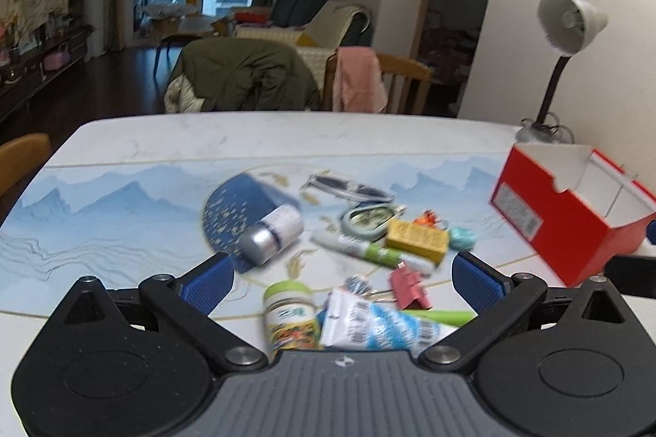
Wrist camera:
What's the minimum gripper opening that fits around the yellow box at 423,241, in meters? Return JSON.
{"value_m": 0.035}
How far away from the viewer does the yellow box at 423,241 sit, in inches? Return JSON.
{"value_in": 15.1}
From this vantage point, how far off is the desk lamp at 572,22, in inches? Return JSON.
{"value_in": 22.0}
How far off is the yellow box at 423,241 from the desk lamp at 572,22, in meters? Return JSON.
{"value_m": 0.600}
